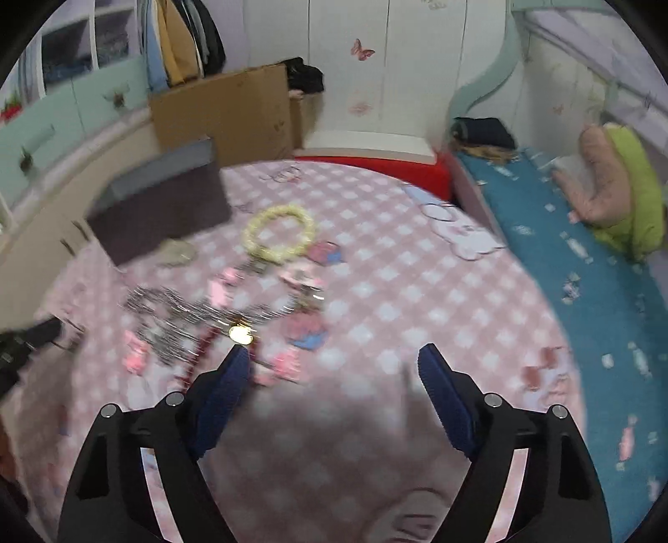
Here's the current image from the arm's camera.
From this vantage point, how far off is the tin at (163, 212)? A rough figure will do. 19cm from the camera.
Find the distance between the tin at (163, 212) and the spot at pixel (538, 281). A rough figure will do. Close to 78cm.
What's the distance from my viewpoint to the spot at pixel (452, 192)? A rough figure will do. Looks like 118cm.
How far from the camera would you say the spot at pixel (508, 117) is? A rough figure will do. Close to 102cm.
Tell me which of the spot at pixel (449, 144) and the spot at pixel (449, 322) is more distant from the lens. The spot at pixel (449, 144), by depth.
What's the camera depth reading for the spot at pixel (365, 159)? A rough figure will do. The depth is 109cm.
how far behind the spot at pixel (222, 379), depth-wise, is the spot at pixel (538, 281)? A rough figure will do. Close to 45cm.
